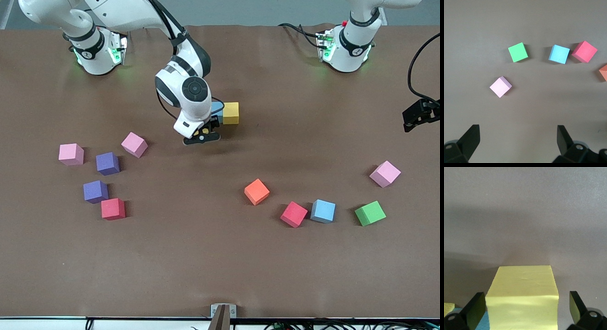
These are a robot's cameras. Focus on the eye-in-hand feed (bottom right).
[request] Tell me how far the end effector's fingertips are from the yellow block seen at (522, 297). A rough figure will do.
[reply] ~0.05 m
